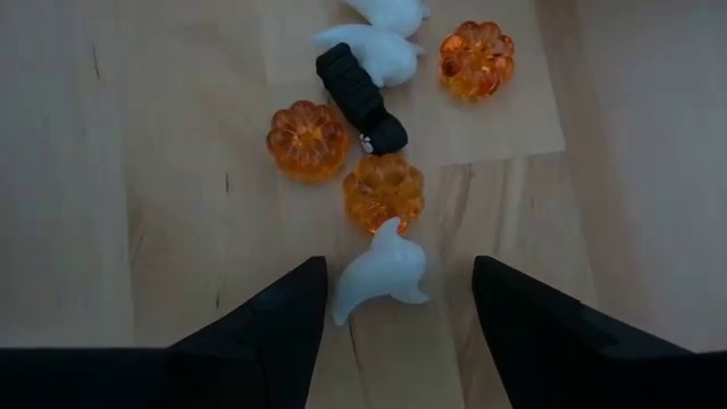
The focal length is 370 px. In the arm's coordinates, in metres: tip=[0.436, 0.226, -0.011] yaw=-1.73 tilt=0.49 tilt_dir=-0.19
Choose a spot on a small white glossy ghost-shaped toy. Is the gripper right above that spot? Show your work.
Small white glossy ghost-shaped toy: at (381, 273)
Going straight down, the gripper lands at: (400, 269)
Error right in the picture ≈ -0.006 m
Error up in the picture ≈ -0.001 m
Picture right, in the arm's axes = (cos(yaw), sin(yaw)) = (cos(-1.73), sin(-1.73)) = (-0.159, -0.987)
Picture up, in the arm's axes = (-sin(yaw), cos(yaw)) = (0.987, -0.159)
Move = error right * picture right + error up * picture up = -0.006 * (-0.159, -0.987) + (-0.001) * (0.987, -0.159) = (0.000, 0.006) m
Goal = tip + move = (0.436, 0.226) + (0.000, 0.006) = (0.436, 0.232) m
Distance to move = sqrt(0.000^2 + 0.006^2) = 0.006 m
Lined up (within 0.02 m)? 0.006 < 0.02, so yes
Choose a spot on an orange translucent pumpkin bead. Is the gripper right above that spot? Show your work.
Orange translucent pumpkin bead: at (384, 190)
Going straight down, the gripper lands at: (400, 269)
Error right in the picture ≈ -0.005 m
Error up in the picture ≈ 0.023 m
Picture right, in the arm's axes = (cos(yaw), sin(yaw)) = (cos(-1.73), sin(-1.73)) = (-0.159, -0.987)
Picture up, in the arm's axes = (-sin(yaw), cos(yaw)) = (0.987, -0.159)
Move = error right * picture right + error up * picture up = -0.005 * (-0.159, -0.987) + 0.023 * (0.987, -0.159) = (0.023, 0.001) m
Goal = tip + move = (0.436, 0.226) + (0.023, 0.001) = (0.459, 0.227) m
Distance to move = sqrt(0.023^2 + 0.001^2) = 0.023 m
Lined up (within 0.02 m)? 0.023 >= 0.02, so no
